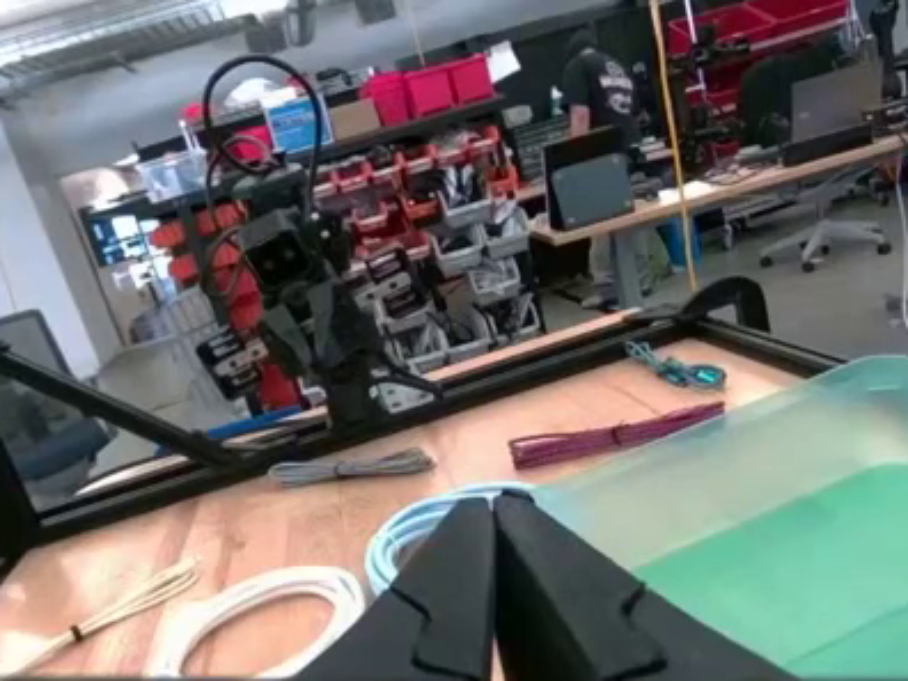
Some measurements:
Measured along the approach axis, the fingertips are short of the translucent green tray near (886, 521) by 25 centimeters.
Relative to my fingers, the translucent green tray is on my right.
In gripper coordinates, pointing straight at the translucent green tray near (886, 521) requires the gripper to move down.
